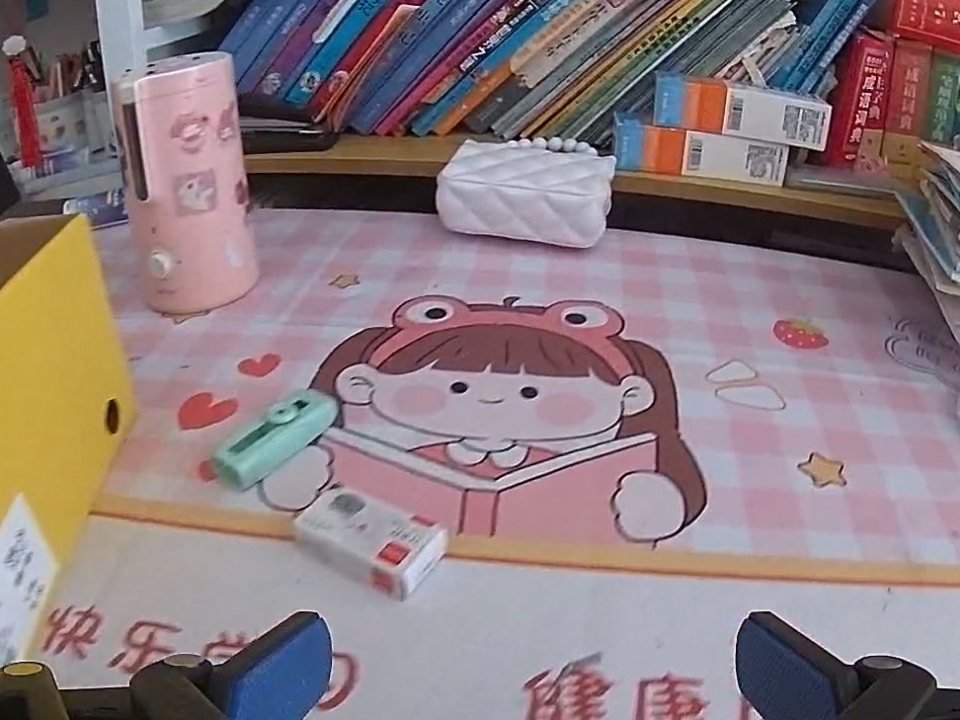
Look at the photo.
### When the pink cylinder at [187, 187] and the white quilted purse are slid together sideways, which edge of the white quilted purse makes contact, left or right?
Left.

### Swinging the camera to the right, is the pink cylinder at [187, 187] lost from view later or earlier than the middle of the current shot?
Earlier.

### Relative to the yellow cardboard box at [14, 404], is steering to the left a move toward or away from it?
Toward.

